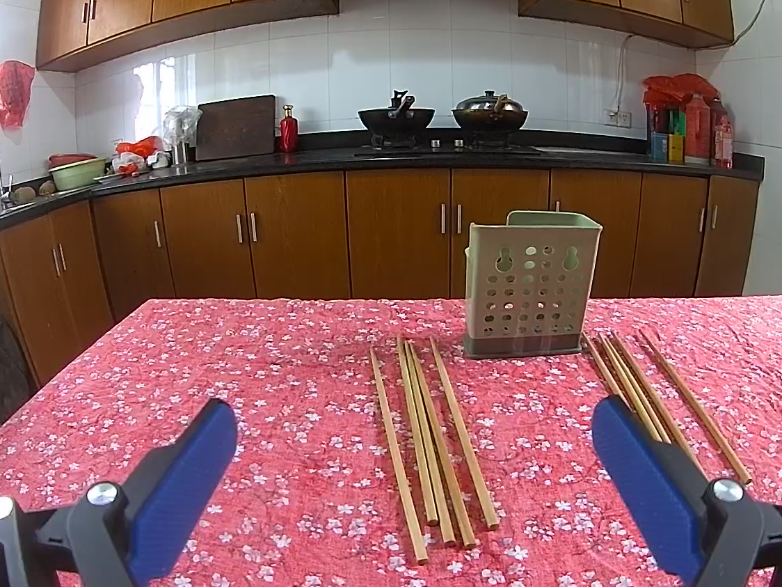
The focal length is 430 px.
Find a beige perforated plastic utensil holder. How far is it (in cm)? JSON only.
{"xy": [529, 271], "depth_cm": 38.9}
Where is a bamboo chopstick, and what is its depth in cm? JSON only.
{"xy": [382, 396], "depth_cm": 35.5}
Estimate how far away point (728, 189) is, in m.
1.474
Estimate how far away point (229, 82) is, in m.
1.741
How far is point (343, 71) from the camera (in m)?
1.765
